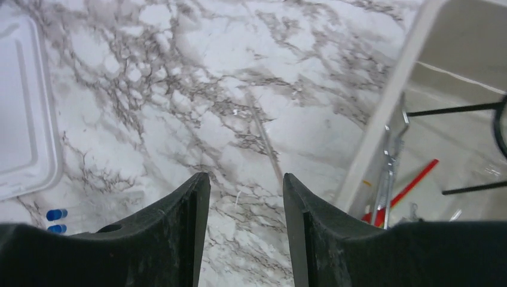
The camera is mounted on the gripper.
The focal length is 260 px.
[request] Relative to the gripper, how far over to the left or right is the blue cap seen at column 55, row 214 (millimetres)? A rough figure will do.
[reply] 228 left
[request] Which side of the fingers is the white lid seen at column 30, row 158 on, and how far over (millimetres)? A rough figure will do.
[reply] 341 left
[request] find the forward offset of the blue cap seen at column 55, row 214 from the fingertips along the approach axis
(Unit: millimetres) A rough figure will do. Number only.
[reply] 49
